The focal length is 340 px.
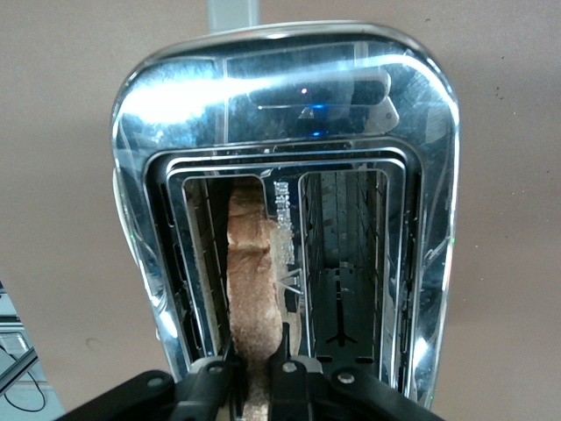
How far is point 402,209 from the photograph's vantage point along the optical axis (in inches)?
5.60

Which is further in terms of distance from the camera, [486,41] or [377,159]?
[486,41]

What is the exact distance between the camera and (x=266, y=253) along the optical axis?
134 millimetres

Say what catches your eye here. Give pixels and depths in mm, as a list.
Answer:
- toaster (140, 175): 148 mm
- bread slice (254, 281): 129 mm

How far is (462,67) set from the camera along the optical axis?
0.28 m

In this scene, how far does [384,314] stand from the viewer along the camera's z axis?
0.17 metres

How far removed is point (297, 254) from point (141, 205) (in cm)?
7.5

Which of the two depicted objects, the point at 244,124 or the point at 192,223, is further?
the point at 192,223

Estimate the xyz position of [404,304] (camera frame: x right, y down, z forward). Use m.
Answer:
(0.058, 0.043, 0.161)

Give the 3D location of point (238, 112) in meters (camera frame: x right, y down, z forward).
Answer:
(-0.017, -0.039, 0.131)

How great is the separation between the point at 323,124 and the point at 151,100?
0.07 metres

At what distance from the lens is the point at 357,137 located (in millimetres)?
130

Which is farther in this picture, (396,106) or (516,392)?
(516,392)

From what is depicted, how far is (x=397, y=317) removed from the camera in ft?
0.54

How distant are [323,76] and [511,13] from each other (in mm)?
238

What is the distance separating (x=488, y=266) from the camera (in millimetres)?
345

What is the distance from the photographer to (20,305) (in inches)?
17.38

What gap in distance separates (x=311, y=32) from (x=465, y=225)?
280mm
